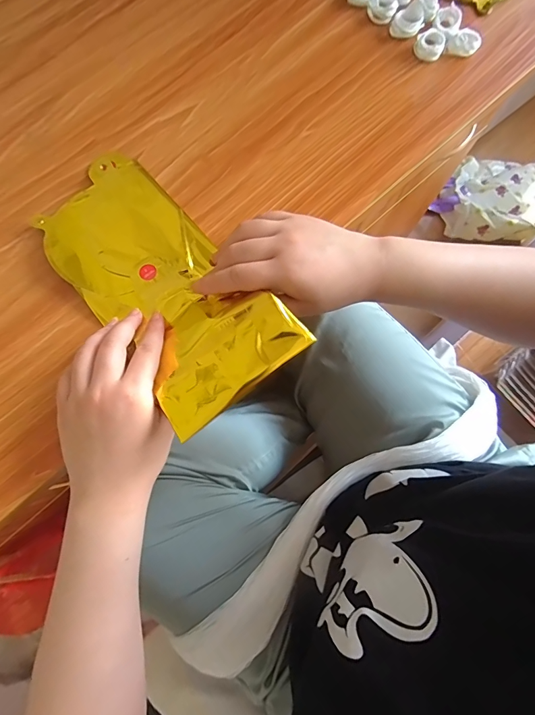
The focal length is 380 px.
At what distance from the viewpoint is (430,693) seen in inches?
8.60

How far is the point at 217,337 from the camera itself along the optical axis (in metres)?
0.299

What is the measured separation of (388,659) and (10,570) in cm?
46.4

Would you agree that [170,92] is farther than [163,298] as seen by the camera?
Yes

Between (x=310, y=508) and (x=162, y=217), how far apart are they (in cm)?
37.0

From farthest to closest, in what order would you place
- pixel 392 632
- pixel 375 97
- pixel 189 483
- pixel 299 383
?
pixel 299 383 → pixel 189 483 → pixel 375 97 → pixel 392 632

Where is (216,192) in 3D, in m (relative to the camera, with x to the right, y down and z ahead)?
(-0.049, -0.157, 0.363)

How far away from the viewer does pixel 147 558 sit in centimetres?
41.2

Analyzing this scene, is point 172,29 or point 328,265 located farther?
point 172,29

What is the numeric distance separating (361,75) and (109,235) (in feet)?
0.984

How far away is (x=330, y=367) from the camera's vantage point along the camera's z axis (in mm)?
518

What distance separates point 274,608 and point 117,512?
259 mm

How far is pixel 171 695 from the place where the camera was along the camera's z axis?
1.660 ft

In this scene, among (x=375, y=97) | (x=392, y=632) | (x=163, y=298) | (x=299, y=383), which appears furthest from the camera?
(x=299, y=383)

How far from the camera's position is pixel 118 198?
1.169 feet

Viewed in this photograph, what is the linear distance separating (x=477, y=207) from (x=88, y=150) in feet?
3.517

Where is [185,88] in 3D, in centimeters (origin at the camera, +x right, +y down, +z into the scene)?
(-8.4, -27.7, 39.1)

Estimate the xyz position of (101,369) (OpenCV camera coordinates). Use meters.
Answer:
(-0.126, 0.009, 0.286)

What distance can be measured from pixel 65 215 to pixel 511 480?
0.445m

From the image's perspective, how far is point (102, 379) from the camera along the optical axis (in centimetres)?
28.2

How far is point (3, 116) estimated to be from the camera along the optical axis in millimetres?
379

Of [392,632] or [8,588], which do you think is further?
[8,588]

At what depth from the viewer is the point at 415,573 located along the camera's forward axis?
0.932 ft
